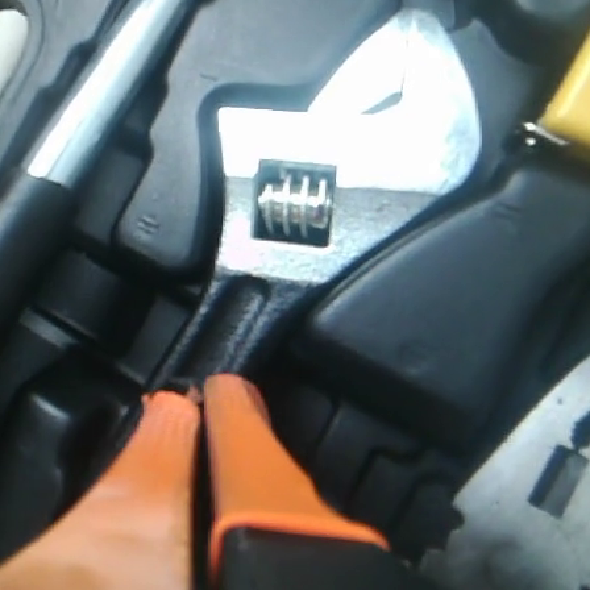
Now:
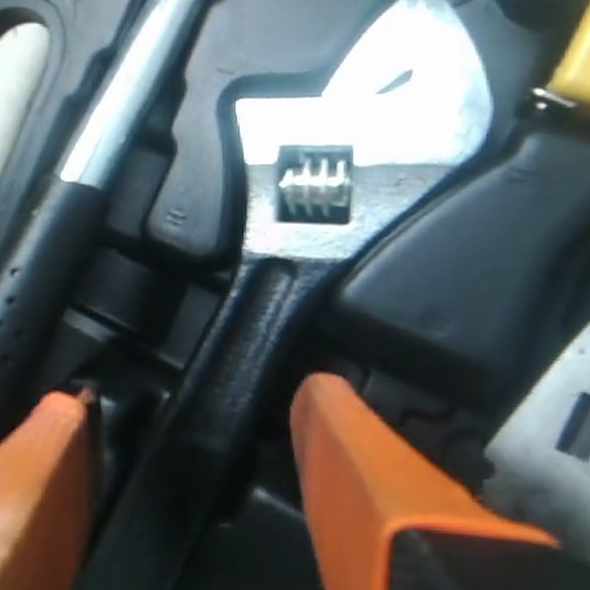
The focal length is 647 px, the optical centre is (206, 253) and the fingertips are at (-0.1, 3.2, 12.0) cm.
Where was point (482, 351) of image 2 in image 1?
[458, 391]
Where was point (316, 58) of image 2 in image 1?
[304, 72]
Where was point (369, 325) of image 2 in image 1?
[341, 355]
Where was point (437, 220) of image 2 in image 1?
[419, 250]
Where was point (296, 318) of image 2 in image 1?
[267, 340]
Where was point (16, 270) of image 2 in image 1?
out of view
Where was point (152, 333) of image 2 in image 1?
[114, 344]
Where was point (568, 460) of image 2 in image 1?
[540, 515]
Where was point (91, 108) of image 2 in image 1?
[66, 103]
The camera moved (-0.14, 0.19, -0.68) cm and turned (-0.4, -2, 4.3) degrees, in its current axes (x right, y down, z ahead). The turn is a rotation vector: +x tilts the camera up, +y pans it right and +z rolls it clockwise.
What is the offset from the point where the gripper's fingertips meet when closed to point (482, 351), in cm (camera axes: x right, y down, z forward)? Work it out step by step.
In image 1: (458, 391)
Lens distortion: small
Without the rotation = (458, 391) rotated by (0.4, 2, -4.3) degrees = (494, 368)
Shift in y = 368 − 351 = 17 px
Pixels from centre = 368 − 253 = 115 px
Depth = (focal length × move down − pixels from centre × move ahead) / shift = (647 × 0.19 − 115 × (-0.68)) / 17 = (122.93 − (-78.2)) / 17 = 201.13 / 17 = 11.8 cm
Right of the camera = (x − centre x) × depth / focal length = (482 − 206) × 11.8 / 647 = 5.0 cm
Down from the camera = (y − centre y) × depth / focal length = (351 − 253) × 11.8 / 647 = 1.8 cm
Offset = (right, down, depth) − fingertips = (5.0, 1.8, 11.8) − (-0.1, 3.2, 12.0) = (5.1, -1.4, -0.2) cm
Between the fingers? no
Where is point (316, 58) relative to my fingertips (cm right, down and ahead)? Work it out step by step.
In image 1: (304, 72)
Lens distortion: small
Without the rotation = (304, 72) rotated by (0.4, 2, -4.3) degrees = (313, 58)
Shift in x = 313 − 316 = -3 px, too small to triangulate
Depth by eye ≈ 13.8 cm
Right of the camera = (x − centre x) × depth / focal length = (316 − 206) × 13.8 / 647 = 2.3 cm
Down from the camera = (y − centre y) × depth / focal length = (58 − 253) × 13.8 / 647 = -4.2 cm
Offset = (right, down, depth) − fingertips = (2.3, -4.2, 13.8) − (-0.1, 3.2, 12.0) = (2.4, -7.4, 1.8) cm
Between the fingers? no
